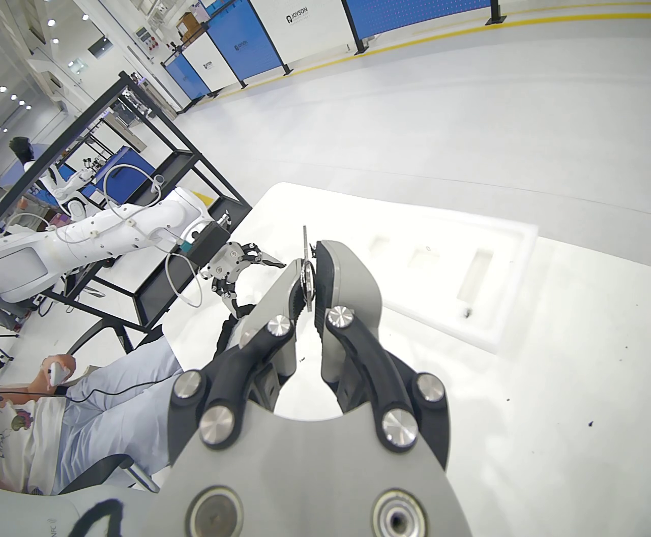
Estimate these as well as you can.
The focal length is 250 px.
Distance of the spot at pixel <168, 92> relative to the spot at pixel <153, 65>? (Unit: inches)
19.7 inches.

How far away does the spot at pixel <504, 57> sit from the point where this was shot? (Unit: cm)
151.5 centimeters.

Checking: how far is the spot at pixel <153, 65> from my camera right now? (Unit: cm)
441.8 centimeters.

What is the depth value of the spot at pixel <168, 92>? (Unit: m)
4.722 meters.

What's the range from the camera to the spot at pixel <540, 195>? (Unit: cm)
97.1 centimeters.

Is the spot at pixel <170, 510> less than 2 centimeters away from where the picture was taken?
No.

